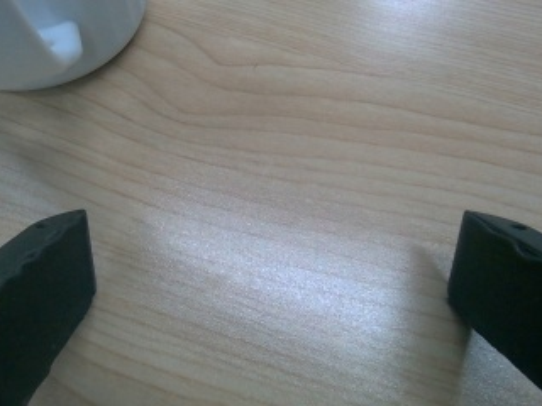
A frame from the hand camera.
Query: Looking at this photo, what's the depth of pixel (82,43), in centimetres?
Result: About 11.2 centimetres from the camera.
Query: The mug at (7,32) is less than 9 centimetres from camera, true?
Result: Yes
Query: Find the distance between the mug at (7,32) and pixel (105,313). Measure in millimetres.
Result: Estimated: 67 millimetres.
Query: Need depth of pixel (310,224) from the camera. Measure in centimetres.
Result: 10.8 centimetres.
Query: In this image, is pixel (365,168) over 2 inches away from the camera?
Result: Yes
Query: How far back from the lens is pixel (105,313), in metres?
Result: Estimated at 0.092 metres.
